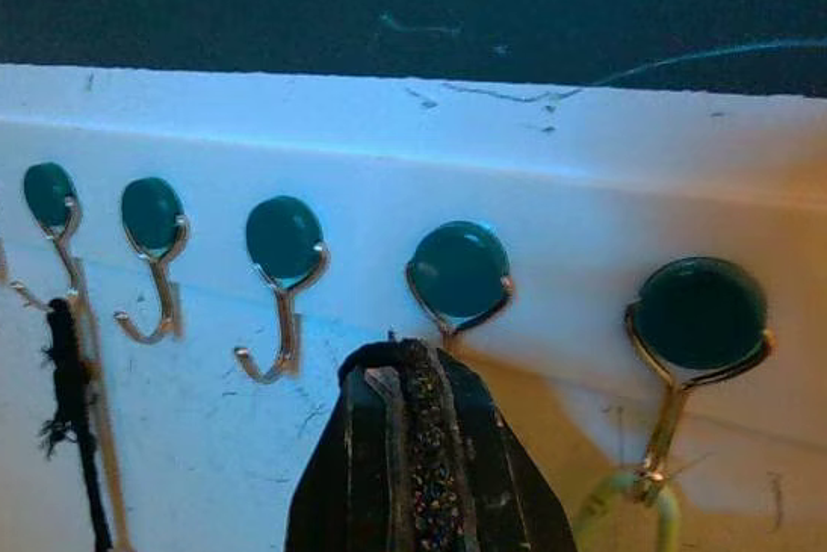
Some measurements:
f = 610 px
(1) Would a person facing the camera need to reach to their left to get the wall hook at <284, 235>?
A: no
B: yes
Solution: A
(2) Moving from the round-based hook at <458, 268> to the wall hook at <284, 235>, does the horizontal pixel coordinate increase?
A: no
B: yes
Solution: A
